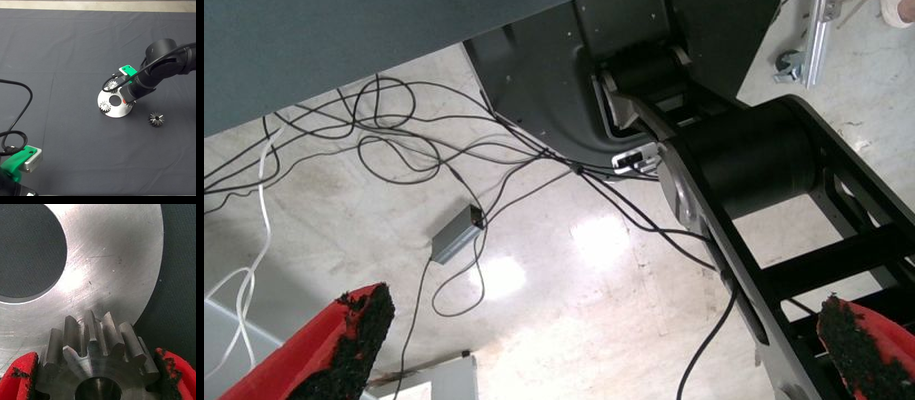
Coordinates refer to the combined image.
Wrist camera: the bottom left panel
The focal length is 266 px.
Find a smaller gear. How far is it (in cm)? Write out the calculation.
Pixel: (96, 387)
Edge pixels: (39, 376), (156, 380)
Span in pixels = √((156 − 39)² + (380 − 376)²) = 117 px
Real span ≈ 3.7 cm
Depth = focal length × real span / span in pixels = 266 × 3.7 / 117 = 8.4 cm
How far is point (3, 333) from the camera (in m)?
0.130
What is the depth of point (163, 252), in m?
0.126
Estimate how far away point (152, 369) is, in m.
0.083
